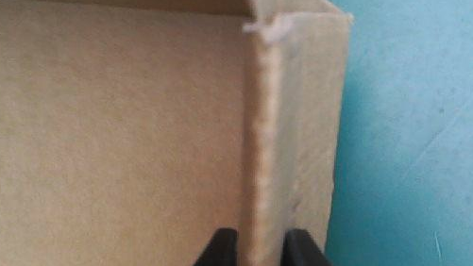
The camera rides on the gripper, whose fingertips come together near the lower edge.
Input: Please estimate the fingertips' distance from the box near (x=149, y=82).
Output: About 10.4 cm
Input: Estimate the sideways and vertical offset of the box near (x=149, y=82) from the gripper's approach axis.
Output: Left 4.7 cm and up 2.7 cm
